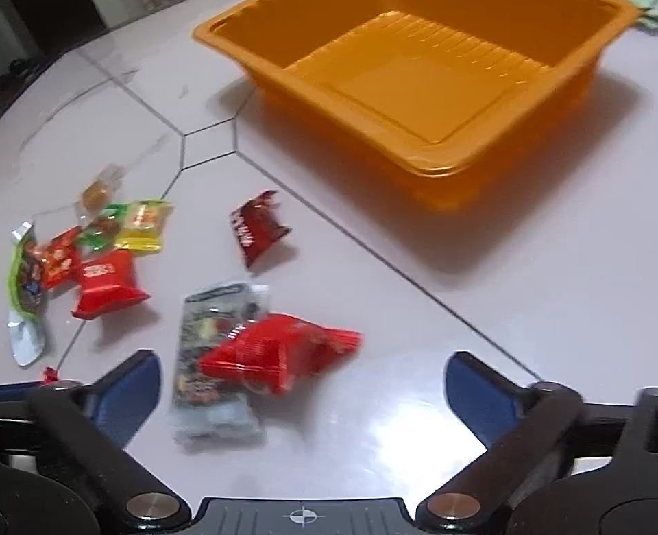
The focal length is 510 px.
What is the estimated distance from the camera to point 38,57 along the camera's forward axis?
8.785ft

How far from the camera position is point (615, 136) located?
0.29 m

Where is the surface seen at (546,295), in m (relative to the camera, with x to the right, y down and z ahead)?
(0.110, 0.015, 0.242)

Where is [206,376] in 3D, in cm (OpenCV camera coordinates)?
(-5.7, 5.2, 23.3)

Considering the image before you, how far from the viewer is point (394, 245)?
0.28 m

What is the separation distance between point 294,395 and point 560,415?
178 millimetres

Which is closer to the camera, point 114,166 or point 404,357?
point 404,357

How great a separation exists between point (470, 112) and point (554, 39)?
9.1 centimetres

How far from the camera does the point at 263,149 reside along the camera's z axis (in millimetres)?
365

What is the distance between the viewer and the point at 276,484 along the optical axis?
22.0cm

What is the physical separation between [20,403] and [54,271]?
0.911 feet

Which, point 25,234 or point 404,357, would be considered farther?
point 25,234

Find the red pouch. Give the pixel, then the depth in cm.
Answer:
(280, 351), 20.9 cm

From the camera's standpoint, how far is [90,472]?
63 millimetres

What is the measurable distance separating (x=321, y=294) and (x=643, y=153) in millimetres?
221

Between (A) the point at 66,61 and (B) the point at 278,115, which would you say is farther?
(A) the point at 66,61

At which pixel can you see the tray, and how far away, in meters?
[441, 166], 0.216 meters

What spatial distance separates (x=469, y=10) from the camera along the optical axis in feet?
1.23

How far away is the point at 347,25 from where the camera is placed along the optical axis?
16.99 inches
